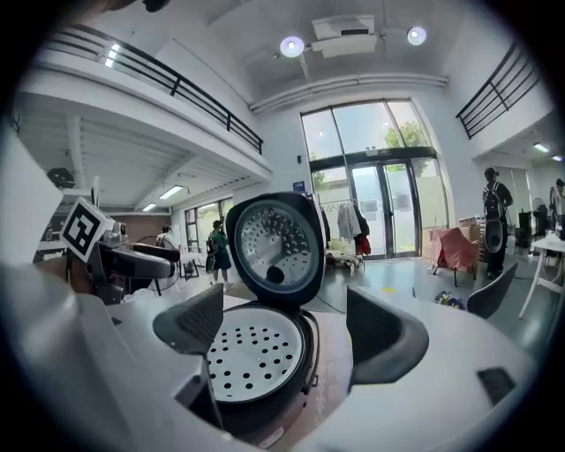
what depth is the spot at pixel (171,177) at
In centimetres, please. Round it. 241 cm
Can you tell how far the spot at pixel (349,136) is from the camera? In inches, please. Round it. 118 in
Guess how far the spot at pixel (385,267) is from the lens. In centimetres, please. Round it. 239 cm
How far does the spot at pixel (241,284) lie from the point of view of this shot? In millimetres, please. 2926 mm
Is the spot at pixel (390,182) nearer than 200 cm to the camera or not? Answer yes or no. no
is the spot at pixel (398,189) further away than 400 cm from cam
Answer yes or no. no
